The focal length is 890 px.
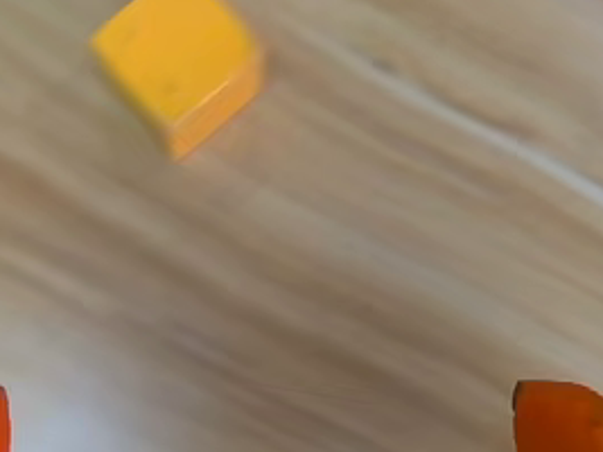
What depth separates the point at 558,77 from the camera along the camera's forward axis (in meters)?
0.338

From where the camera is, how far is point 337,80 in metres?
0.328

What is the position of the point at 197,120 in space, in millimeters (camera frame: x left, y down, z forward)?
(34, -33, 293)

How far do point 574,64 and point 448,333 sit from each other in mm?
108

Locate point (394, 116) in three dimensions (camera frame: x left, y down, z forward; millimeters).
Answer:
(-32, -38, 329)

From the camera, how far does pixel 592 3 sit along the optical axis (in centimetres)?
34.4

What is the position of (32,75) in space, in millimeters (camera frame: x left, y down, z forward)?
(95, -52, 316)

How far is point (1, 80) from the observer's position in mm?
314

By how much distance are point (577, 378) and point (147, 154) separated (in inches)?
6.79

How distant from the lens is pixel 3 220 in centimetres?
30.6

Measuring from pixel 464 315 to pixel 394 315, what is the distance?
0.083 ft

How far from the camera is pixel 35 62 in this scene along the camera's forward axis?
31.7cm

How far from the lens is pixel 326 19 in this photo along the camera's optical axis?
0.332 m

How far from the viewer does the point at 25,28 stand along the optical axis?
1.045ft

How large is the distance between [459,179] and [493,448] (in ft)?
0.317

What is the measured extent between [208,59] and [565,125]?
135mm

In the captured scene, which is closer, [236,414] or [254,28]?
[236,414]

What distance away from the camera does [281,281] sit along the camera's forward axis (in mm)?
314

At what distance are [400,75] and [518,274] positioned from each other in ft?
0.270
